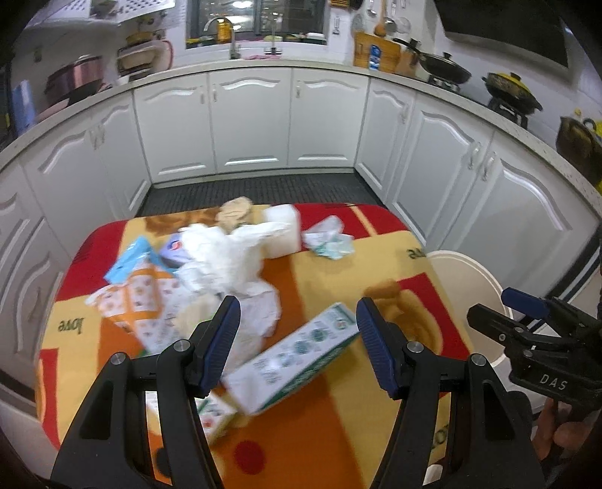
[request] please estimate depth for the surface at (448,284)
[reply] 44.8cm
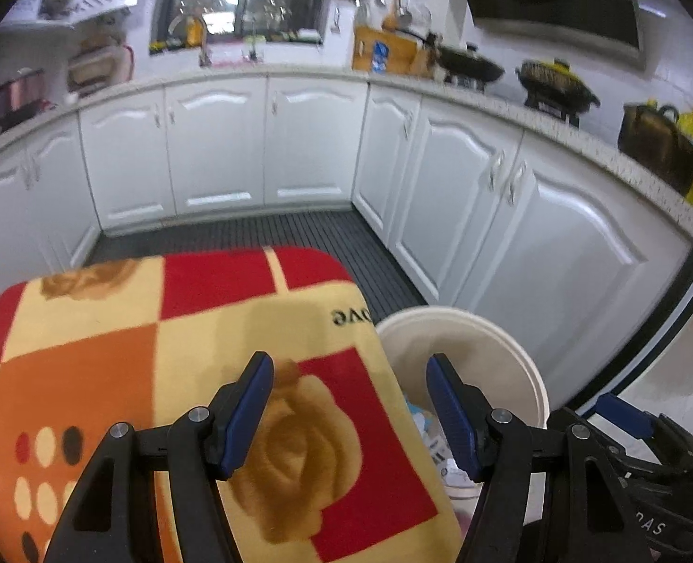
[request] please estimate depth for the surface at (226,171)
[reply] 119.8cm
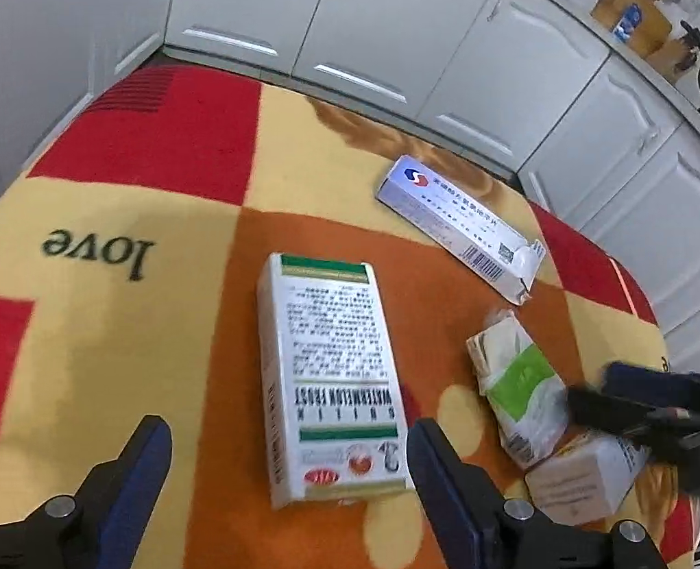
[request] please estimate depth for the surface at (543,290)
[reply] 30.0cm
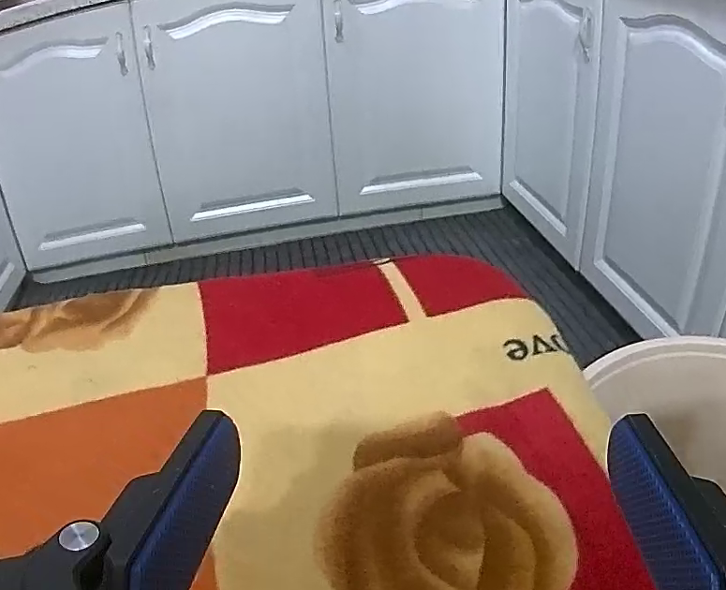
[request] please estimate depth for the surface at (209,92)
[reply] 129.6cm
